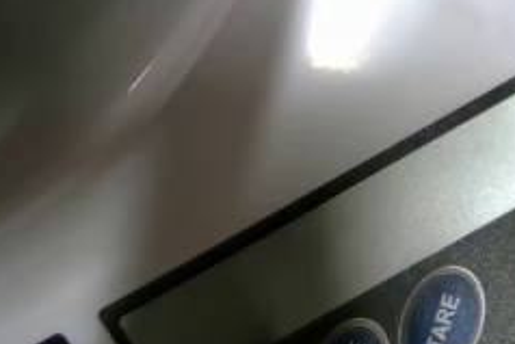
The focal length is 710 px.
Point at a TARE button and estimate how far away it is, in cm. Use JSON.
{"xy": [446, 308], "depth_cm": 9.4}
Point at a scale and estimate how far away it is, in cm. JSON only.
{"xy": [364, 241], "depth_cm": 9.2}
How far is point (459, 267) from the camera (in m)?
0.093
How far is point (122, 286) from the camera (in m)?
0.092
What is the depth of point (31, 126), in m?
0.095
